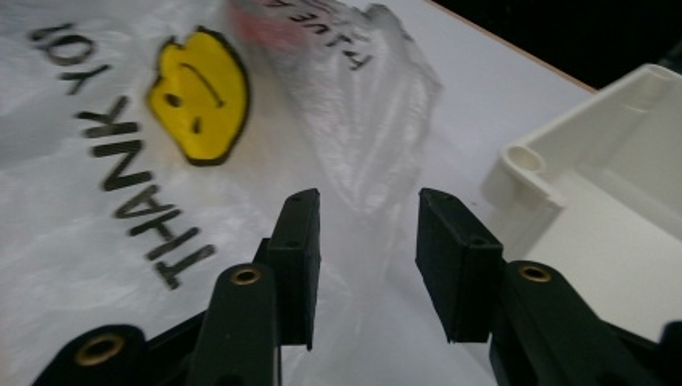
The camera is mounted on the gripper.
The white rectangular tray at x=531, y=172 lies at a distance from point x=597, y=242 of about 137 mm.
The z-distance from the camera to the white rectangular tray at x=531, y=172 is 145 mm.
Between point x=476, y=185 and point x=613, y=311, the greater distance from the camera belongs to point x=476, y=185.
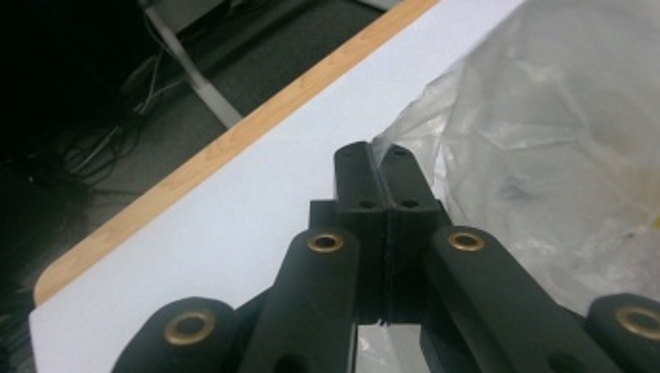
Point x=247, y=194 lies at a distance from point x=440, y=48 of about 221 mm.
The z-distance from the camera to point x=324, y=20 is 1746 mm.
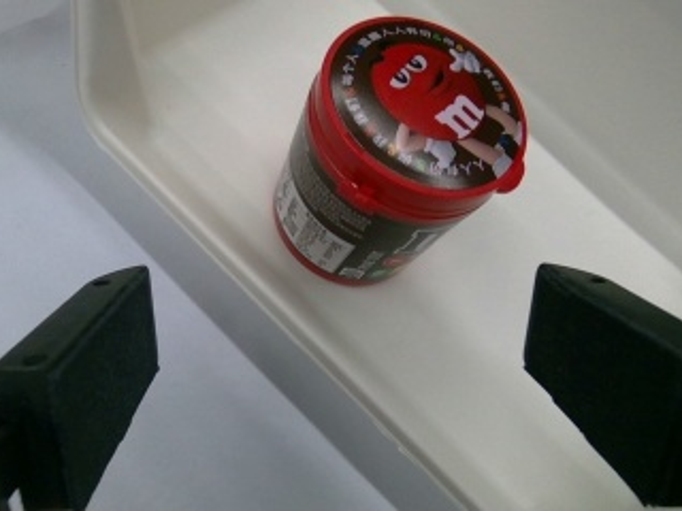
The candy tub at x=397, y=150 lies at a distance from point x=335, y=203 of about 26 mm.
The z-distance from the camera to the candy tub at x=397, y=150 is 124 mm.
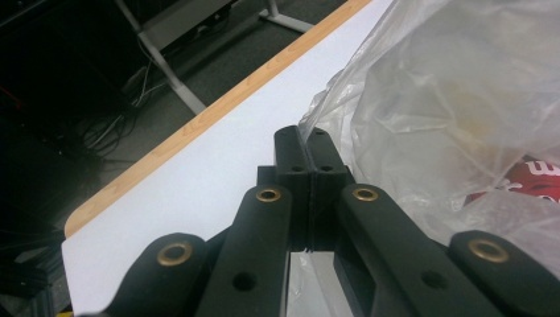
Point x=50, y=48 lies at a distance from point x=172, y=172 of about 1238 mm.
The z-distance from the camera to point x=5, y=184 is 1059 mm.
